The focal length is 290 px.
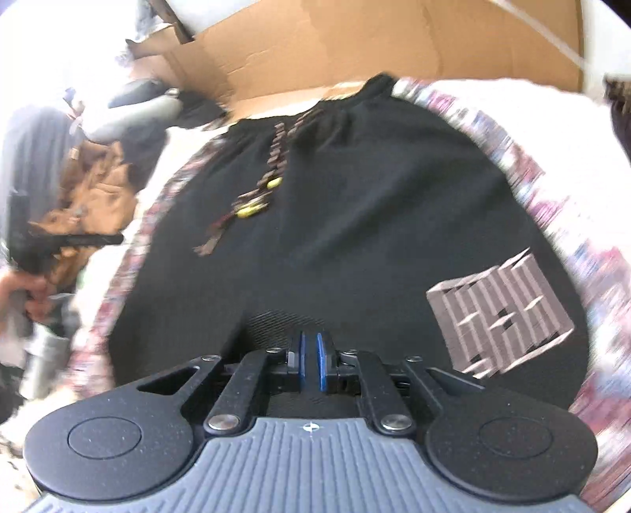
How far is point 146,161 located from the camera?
1.593ft

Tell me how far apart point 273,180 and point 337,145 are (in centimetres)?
8.4

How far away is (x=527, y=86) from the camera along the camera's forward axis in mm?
253

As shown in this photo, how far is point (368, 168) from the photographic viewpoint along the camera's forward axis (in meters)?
0.284

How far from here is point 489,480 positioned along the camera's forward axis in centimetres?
3.4

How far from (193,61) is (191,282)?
58.4 cm

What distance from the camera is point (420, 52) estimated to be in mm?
327

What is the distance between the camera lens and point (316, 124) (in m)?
0.343

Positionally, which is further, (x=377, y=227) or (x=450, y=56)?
(x=450, y=56)

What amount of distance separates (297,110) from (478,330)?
461 mm

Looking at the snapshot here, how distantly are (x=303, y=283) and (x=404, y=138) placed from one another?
18.7 cm

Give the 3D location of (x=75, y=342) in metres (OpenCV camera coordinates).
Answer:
(-0.412, 0.133, 0.378)

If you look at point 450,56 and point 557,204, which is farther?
point 450,56

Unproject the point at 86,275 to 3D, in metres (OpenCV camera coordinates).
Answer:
(-0.432, 0.018, 0.444)

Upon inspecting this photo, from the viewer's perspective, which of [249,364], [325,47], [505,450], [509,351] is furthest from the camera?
[325,47]

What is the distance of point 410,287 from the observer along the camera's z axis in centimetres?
21.0

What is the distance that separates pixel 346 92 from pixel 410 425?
51.5cm

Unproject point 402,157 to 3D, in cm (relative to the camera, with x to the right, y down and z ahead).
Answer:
(9.1, -11.0, 27.4)

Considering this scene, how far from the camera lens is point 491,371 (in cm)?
15.4

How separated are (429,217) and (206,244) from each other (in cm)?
24.0

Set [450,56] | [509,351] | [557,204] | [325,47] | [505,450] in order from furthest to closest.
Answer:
[325,47], [450,56], [557,204], [509,351], [505,450]

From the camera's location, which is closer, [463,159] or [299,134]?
[463,159]

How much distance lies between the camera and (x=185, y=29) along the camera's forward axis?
1.573ft
